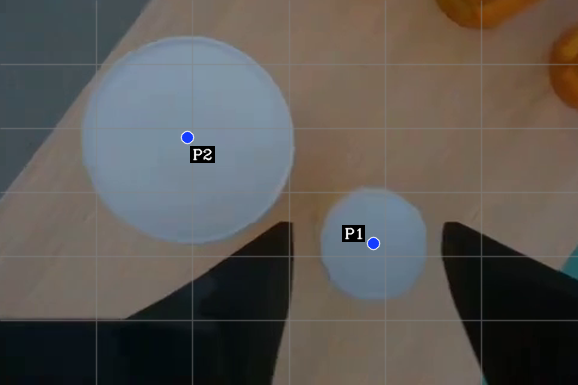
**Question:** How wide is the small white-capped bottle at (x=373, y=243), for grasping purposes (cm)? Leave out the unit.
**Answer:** 2.5

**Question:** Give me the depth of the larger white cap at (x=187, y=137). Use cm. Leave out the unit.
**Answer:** 7.7

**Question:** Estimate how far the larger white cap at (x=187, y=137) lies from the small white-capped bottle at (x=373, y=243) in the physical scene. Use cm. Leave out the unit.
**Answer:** 4.7

